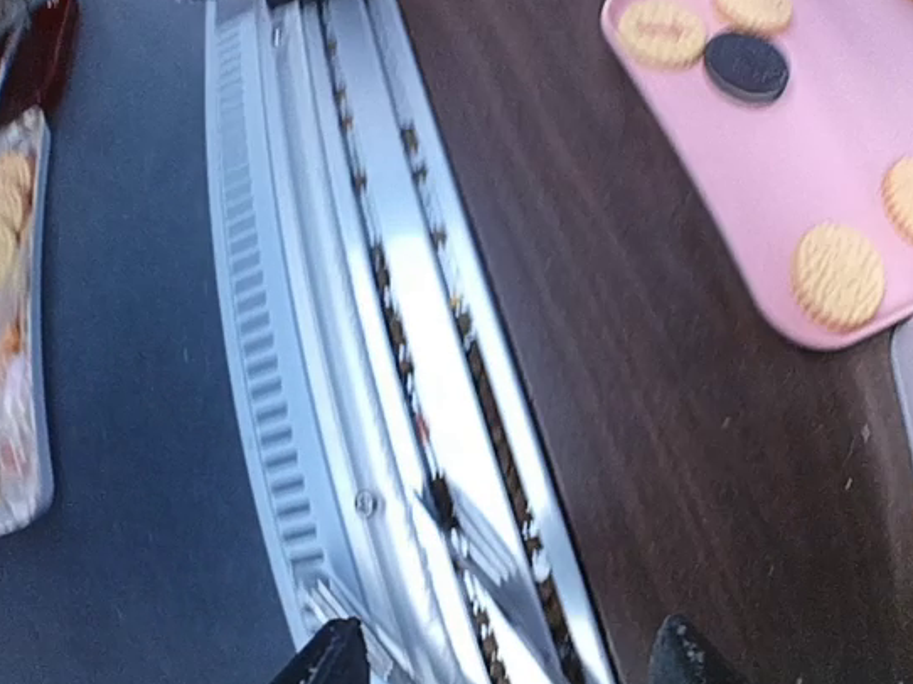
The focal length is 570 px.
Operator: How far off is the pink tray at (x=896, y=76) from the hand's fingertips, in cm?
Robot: roughly 34.0 centimetres
